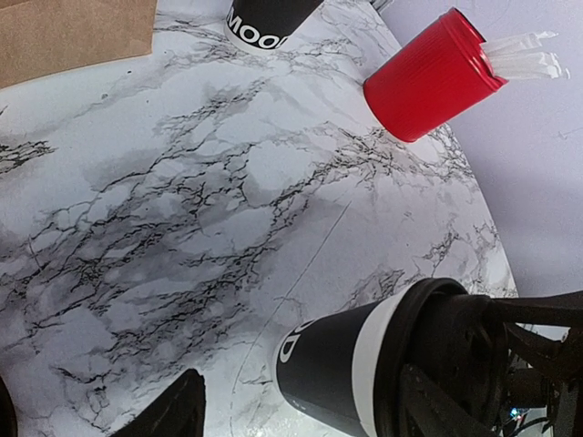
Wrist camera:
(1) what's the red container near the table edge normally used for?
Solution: holding small items like the white-wrapped sticks
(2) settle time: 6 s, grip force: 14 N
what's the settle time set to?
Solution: 6 s
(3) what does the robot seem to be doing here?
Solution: grasping or placing a black cup
(4) So how far away from us is pixel (345, 373) in this picture? (Unit: centimetres) No need to be exact. Don't use digits.
Solution: twelve centimetres
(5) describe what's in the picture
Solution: A gripper is at a black cup with a white band on a marble-patterned table, with another black cup, a red container of white-wrapped items and a brown cardboard or paper item nearby.
